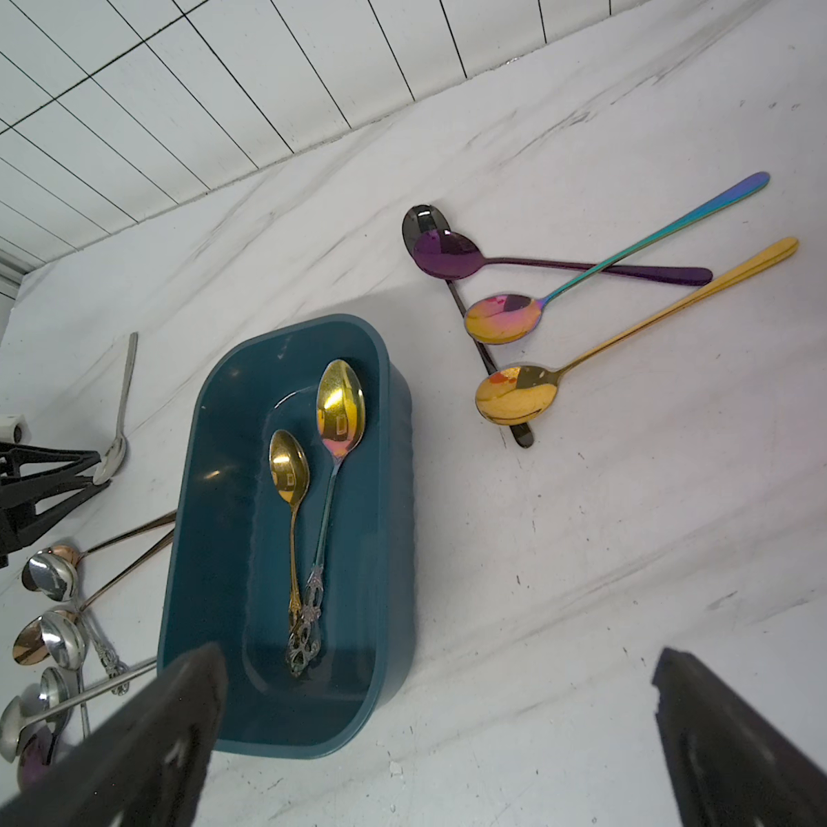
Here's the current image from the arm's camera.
Align with the gold spoon seen at <342, 417>: left or right?
left
Determine the axial distance between the fingertips and the gold spoon seen at <342, 417>. Give it in millimetres. A rough figure will do.
242
